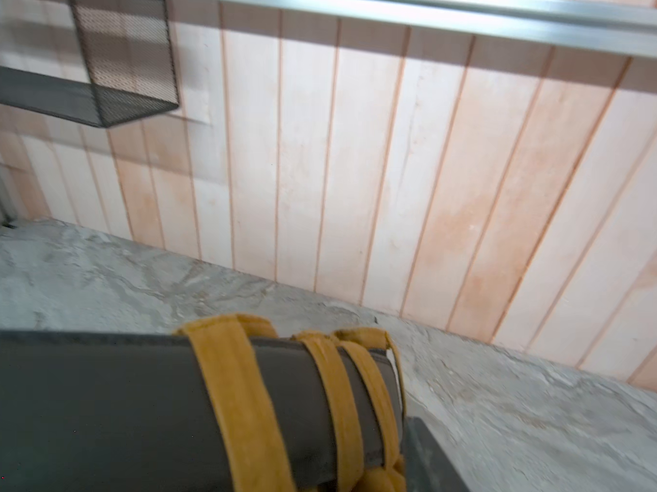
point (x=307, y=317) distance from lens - 19 inches
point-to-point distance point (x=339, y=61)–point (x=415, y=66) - 3 inches
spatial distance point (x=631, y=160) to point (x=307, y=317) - 17 inches
